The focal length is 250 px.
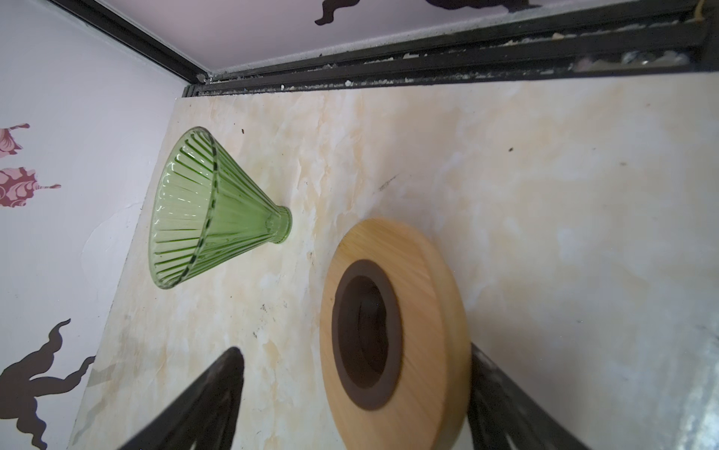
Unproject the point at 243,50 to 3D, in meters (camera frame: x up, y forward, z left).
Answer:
(0.226, 0.372, 0.156)

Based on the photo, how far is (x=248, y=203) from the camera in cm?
16.3

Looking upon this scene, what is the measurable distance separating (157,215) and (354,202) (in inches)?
5.79

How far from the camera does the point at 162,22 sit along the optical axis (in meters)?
0.388

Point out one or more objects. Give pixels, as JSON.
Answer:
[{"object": "wooden ring", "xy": [424, 311]}]

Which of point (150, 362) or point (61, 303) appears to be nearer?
point (150, 362)

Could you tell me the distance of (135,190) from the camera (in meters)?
0.496

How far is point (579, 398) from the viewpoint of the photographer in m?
0.096

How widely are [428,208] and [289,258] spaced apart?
0.119 metres

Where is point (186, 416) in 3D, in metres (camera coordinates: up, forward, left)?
(-0.048, 0.064, 0.041)

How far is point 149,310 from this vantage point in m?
0.360

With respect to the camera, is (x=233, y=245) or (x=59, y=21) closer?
(x=233, y=245)

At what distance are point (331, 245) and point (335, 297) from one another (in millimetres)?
55

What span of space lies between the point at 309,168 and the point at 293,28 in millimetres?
175

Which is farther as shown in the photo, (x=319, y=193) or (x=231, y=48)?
(x=231, y=48)

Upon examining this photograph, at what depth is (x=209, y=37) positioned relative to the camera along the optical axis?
37.3 centimetres

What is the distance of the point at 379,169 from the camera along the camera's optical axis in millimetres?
170

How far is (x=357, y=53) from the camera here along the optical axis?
26.4 centimetres
